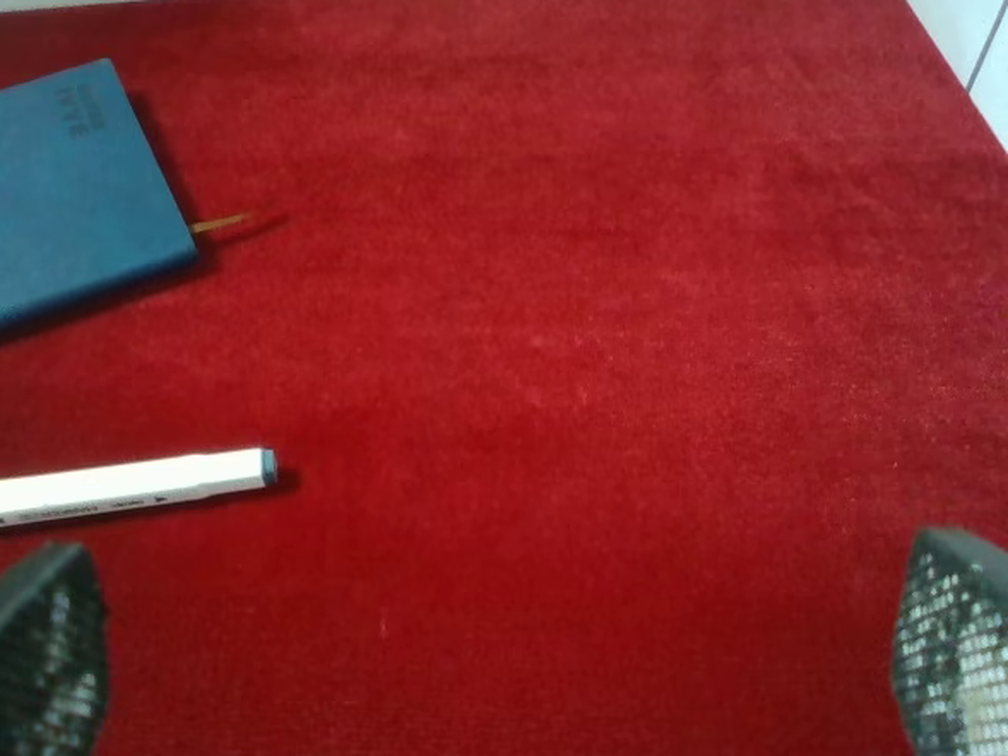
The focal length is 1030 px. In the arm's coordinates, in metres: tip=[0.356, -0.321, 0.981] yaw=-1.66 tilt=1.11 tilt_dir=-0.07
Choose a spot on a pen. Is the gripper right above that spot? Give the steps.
Pen: pixel (83, 490)
Where the gripper would land: below the image
Offset right in the image ≈ -0.162 m
Offset up in the image ≈ 0.172 m
Image right, in the arm's axes = (cos(yaw), sin(yaw)) = (cos(-1.66), sin(-1.66)) = (-0.089, -0.996)
Image up, in the arm's axes = (-sin(yaw), cos(yaw)) = (0.996, -0.089)
Move = offset right × image right + offset up × image up = -0.162 × (-0.089, -0.996) + 0.172 × (0.996, -0.089) = (0.186, 0.146) m
Goal = tip + move = (0.356, -0.321) + (0.186, 0.146) = (0.542, -0.175) m
Distance to move = √(0.186² + 0.146²) = 0.236 m
Lined up (within 0.02 m)? 0.236 ≥ 0.02, so no
